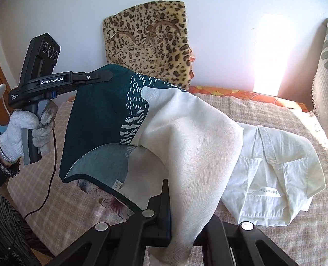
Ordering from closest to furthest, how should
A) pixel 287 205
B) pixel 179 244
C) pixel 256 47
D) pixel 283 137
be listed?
1. pixel 179 244
2. pixel 287 205
3. pixel 283 137
4. pixel 256 47

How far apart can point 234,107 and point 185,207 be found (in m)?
0.403

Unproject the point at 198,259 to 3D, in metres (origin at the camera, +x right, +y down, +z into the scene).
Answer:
(0.052, 0.198, 0.171)

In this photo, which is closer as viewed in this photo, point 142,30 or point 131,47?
point 142,30

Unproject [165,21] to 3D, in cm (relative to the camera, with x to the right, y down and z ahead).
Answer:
(0.1, -39.1, 42.2)

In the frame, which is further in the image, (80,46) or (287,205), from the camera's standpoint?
(80,46)

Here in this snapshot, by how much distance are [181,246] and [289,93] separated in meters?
0.742

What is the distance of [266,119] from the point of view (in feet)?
1.164

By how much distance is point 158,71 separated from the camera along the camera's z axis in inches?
21.00

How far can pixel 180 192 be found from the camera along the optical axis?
0.084 m

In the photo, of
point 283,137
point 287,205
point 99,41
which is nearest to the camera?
point 287,205

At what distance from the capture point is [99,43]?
1.969 feet

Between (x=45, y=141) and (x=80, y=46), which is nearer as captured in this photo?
(x=45, y=141)

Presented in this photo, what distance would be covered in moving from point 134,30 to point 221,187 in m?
0.614

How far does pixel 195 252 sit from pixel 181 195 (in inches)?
7.33

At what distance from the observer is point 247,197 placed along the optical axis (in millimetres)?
200

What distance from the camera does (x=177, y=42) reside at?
451 millimetres

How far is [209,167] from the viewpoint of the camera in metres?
0.092

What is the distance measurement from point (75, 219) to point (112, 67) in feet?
1.027

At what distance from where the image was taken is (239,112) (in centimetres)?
39.2

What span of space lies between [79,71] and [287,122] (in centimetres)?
103.7

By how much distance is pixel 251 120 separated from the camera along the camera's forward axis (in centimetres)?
36.2

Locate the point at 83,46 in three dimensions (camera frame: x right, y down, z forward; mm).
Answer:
(-435, -474, 626)
